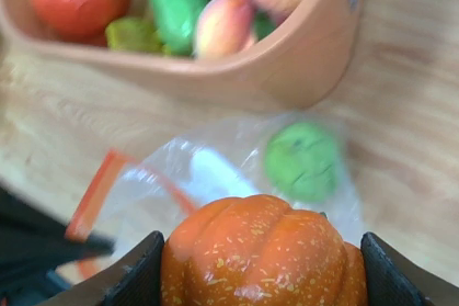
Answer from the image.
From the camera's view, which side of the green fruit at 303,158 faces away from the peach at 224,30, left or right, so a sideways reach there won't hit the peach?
Right.
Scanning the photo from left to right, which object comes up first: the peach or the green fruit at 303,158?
The peach.
